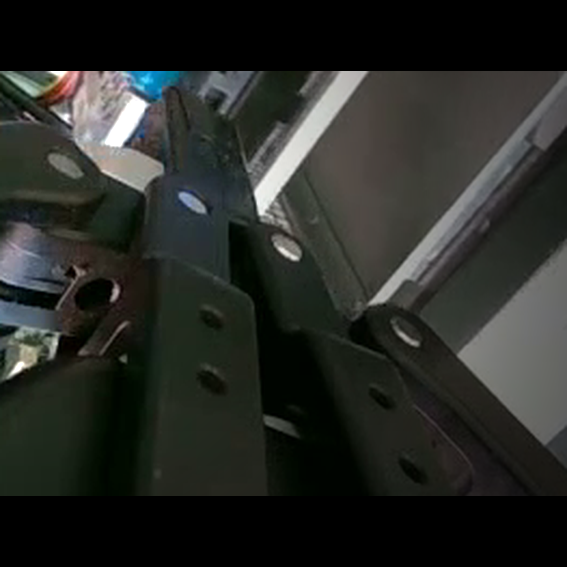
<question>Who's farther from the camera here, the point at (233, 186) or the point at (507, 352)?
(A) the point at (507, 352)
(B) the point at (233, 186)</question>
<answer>(A) the point at (507, 352)</answer>
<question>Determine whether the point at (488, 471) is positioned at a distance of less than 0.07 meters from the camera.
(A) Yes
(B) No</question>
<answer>(B) No</answer>
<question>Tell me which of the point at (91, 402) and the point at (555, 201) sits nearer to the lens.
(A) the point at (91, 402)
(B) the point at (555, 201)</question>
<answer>(A) the point at (91, 402)</answer>
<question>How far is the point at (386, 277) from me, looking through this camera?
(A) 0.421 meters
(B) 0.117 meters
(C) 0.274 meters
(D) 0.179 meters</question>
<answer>(C) 0.274 meters</answer>
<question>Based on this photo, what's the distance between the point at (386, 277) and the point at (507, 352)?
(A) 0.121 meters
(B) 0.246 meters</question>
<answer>(B) 0.246 meters</answer>
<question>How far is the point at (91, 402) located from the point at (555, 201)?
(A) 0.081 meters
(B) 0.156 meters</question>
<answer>(B) 0.156 meters</answer>
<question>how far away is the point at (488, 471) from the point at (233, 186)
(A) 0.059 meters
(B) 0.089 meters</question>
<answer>(A) 0.059 meters</answer>
